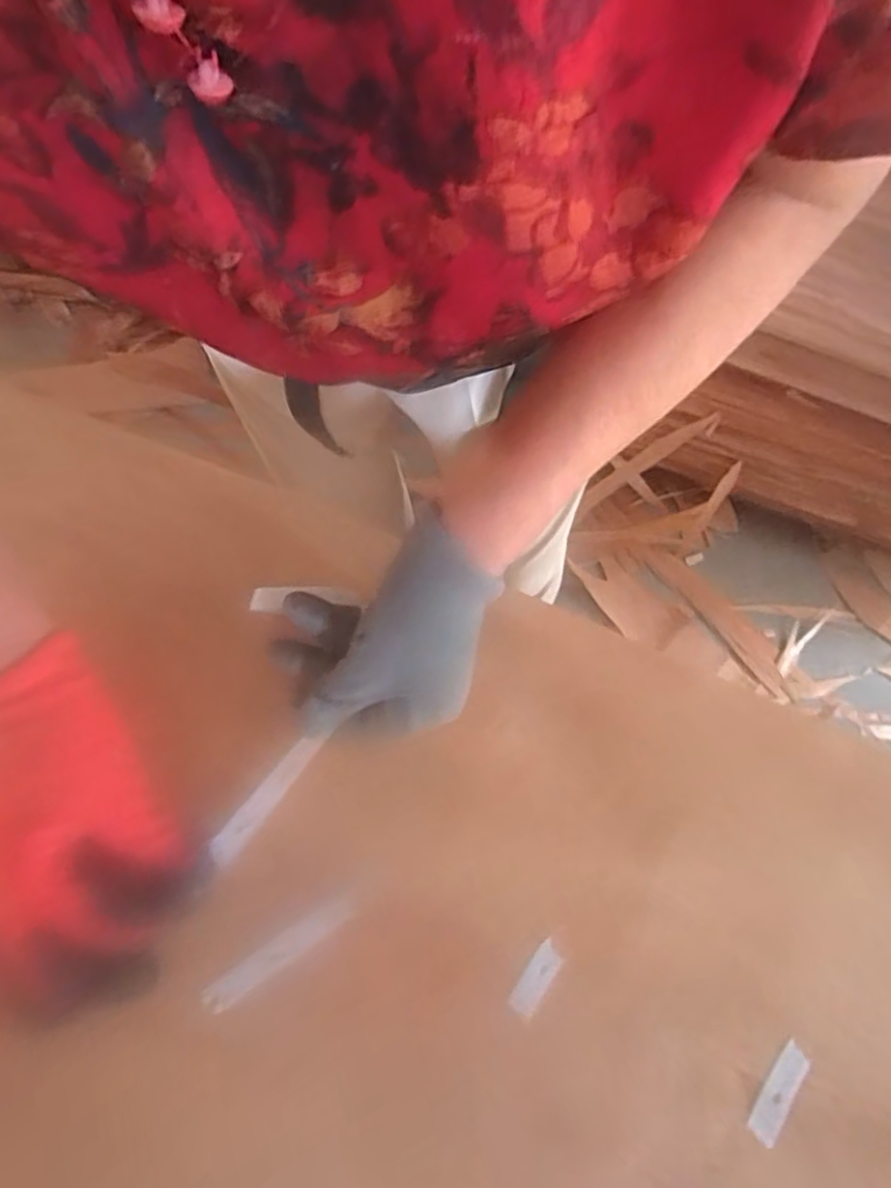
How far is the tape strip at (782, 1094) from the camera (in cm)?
33.0
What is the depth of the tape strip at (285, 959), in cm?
35.2
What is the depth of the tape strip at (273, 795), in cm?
36.0
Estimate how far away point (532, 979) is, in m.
0.345
